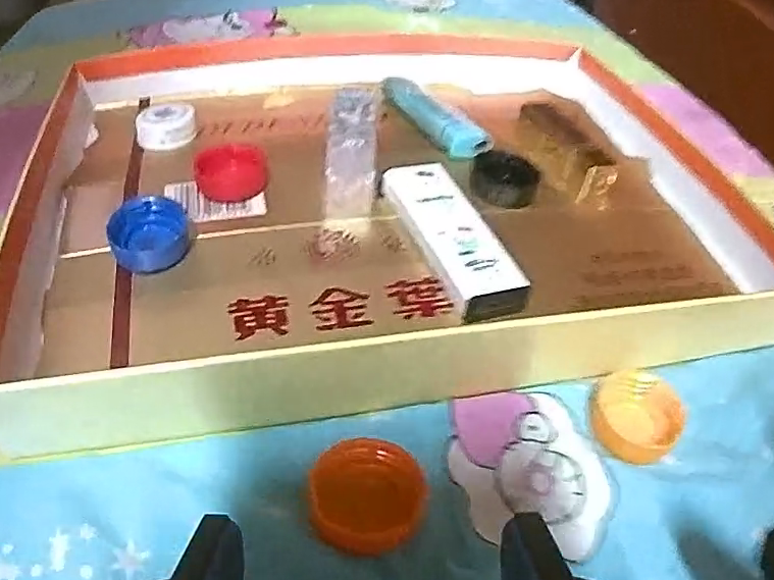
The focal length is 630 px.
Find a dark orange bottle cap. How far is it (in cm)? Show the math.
Location: (369, 488)
Edge pixels: (308, 496), (426, 496)
Span in the image = 426 - 308 = 118 px
True span ≈ 3.0 cm
Depth = focal length * true span / span in the image = 630 * 3.0 / 118 = 16.0 cm
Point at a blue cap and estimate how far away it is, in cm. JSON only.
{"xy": [148, 230], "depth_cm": 21.4}
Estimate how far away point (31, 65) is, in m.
0.361
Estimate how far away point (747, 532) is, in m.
0.164
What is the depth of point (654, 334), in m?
0.189
